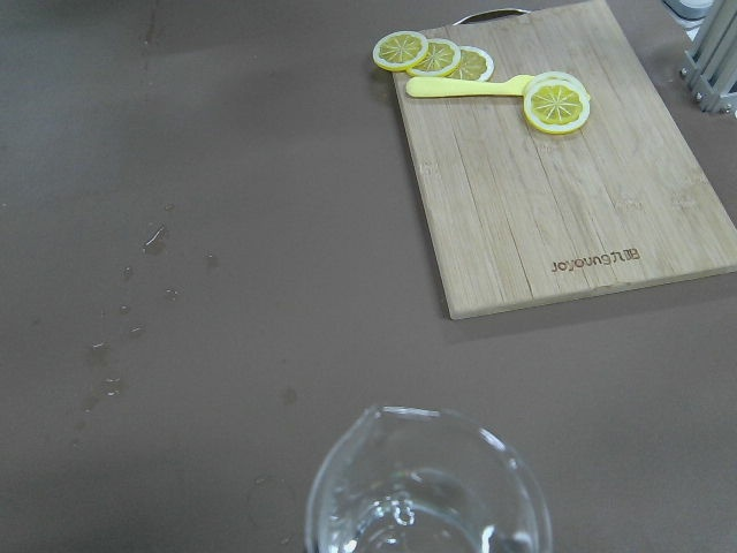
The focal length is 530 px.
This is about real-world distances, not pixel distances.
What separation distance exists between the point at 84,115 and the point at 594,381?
1.864ft

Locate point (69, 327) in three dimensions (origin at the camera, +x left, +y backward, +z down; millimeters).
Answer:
(256, -455, 45)

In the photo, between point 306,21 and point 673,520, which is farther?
point 306,21

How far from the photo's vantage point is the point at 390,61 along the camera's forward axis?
1.779 ft

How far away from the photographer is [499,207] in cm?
45.5

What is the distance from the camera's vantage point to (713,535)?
13.50 inches

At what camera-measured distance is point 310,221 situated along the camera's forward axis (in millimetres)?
486

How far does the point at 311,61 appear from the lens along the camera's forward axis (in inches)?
23.11

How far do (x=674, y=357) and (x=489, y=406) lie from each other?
0.144 meters

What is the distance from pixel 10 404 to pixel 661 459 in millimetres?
493

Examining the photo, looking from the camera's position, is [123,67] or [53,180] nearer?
[53,180]

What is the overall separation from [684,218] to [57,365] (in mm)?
529

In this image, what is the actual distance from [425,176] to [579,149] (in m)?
0.140

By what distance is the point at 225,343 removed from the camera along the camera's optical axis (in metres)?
0.436

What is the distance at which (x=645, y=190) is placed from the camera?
1.477 feet

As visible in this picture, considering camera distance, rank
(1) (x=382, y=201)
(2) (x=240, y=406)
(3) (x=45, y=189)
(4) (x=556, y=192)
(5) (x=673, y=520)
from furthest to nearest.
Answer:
(3) (x=45, y=189), (1) (x=382, y=201), (4) (x=556, y=192), (2) (x=240, y=406), (5) (x=673, y=520)

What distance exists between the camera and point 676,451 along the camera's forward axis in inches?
14.52

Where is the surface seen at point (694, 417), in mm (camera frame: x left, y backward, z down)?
(-231, -378, 102)

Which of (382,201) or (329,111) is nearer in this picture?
(382,201)

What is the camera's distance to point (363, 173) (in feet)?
1.663

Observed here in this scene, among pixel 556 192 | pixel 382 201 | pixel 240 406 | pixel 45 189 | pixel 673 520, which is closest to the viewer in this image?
pixel 673 520

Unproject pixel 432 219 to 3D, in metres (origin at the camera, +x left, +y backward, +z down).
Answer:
(-0.054, -0.457, -0.047)

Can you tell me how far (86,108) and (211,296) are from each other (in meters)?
0.291
